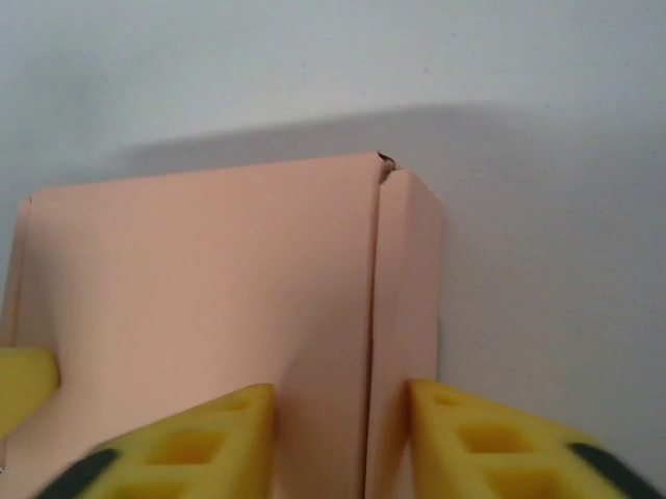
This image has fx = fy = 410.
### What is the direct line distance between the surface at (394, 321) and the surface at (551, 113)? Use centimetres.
7.4cm

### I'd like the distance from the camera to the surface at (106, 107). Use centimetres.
20.1cm

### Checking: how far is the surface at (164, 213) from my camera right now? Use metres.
0.116m

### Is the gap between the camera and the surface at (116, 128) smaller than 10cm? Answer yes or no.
no

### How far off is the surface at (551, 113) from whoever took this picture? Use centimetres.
10.9cm

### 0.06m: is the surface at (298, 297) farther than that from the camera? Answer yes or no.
yes

